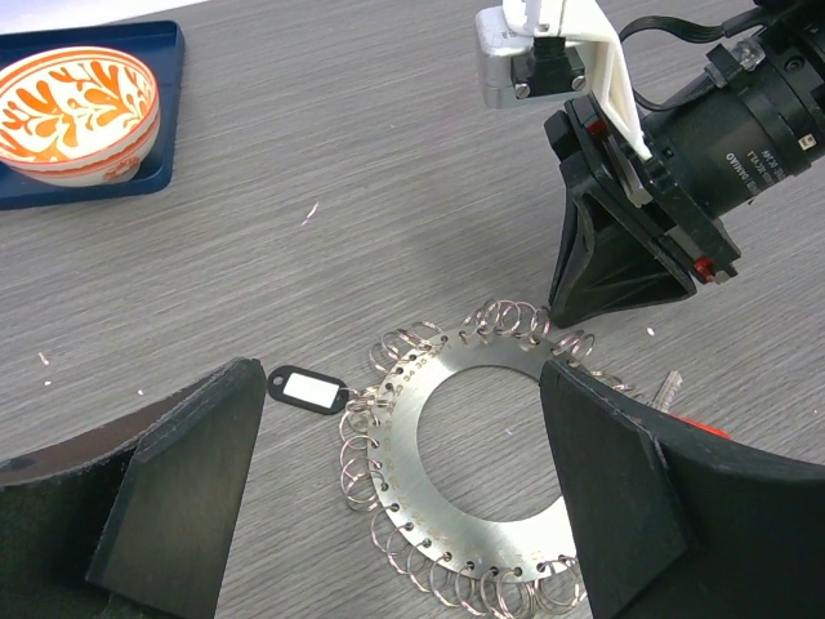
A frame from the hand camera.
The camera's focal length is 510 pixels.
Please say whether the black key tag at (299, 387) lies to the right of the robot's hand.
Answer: No
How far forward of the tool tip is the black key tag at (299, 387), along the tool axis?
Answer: 6.9 cm
